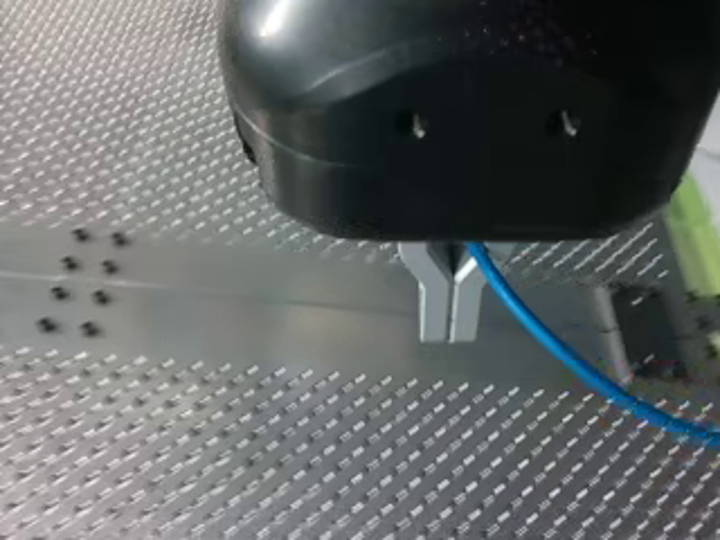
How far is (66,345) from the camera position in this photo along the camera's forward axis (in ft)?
1.664

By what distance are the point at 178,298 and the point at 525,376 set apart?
0.917 ft

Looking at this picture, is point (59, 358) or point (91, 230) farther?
point (91, 230)

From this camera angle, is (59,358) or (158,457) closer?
(158,457)

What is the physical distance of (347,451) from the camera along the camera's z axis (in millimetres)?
477

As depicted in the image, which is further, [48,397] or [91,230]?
[91,230]

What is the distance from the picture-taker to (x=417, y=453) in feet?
1.580

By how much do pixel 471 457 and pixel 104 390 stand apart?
0.862 feet

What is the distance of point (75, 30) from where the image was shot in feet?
2.463

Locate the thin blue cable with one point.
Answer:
(577,367)

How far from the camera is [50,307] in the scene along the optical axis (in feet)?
1.728

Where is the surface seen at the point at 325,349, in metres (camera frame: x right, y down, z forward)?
(-0.027, 0.062, 0.527)

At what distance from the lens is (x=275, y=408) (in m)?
0.492

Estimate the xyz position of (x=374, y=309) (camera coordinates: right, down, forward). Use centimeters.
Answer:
(1.2, 3.2, 55.8)

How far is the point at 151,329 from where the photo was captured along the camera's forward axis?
20.60 inches

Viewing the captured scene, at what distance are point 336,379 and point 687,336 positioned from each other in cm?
30.6

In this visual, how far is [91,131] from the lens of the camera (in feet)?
2.150

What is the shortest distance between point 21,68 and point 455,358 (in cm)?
51.4
